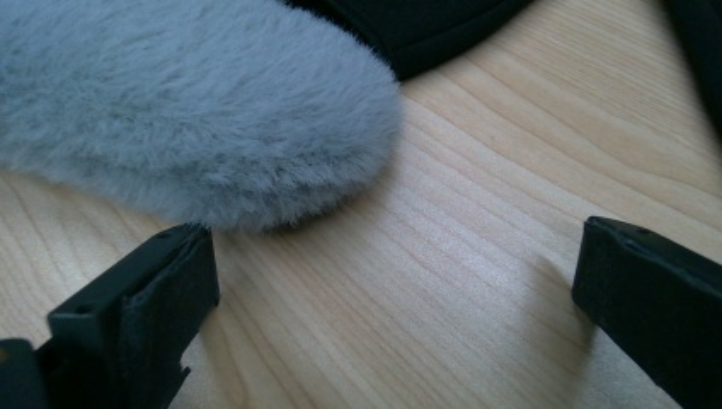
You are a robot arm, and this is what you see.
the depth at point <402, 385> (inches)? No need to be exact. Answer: 3 inches, roughly.
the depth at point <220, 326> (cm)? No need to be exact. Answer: Looks like 9 centimeters.
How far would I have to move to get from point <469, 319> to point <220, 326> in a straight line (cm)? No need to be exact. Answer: roughly 6 centimeters
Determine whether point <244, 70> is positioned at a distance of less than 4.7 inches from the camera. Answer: Yes
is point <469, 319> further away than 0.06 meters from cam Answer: Yes
